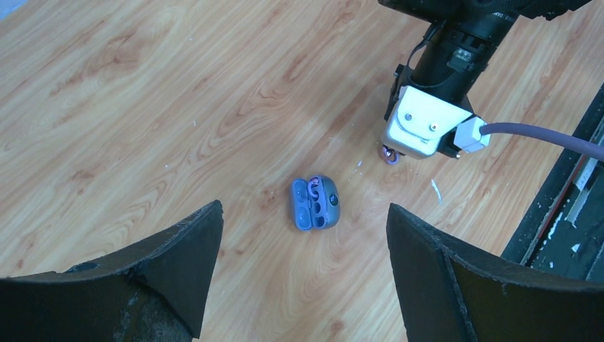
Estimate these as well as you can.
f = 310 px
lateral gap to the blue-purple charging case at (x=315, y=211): Right by 1.1 centimeters.
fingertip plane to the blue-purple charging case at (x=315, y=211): 11.1 centimeters.
